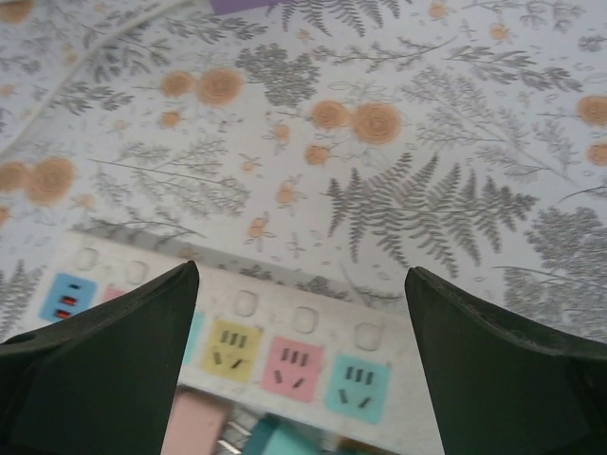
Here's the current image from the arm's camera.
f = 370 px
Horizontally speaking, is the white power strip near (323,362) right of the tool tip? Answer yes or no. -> Yes.
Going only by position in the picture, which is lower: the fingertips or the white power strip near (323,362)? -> The white power strip near (323,362).
